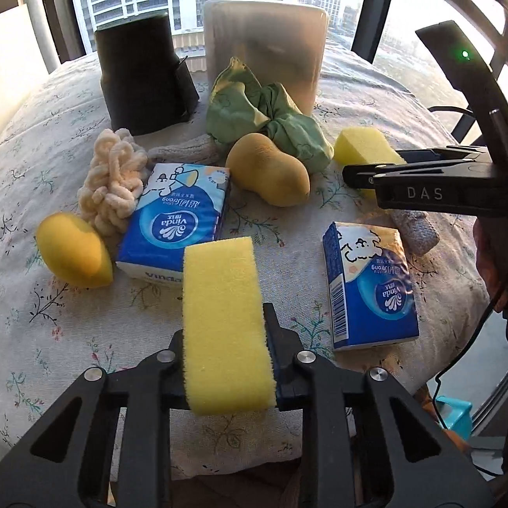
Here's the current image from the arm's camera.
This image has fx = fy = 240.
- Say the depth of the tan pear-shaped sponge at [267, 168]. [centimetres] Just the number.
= 14.1
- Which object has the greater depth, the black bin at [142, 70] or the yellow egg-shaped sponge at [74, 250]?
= black bin
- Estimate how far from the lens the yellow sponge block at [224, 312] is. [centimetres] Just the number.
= 7.9
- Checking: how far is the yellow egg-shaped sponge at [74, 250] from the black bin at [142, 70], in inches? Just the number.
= 6.2
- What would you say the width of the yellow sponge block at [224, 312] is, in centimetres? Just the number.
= 2.7
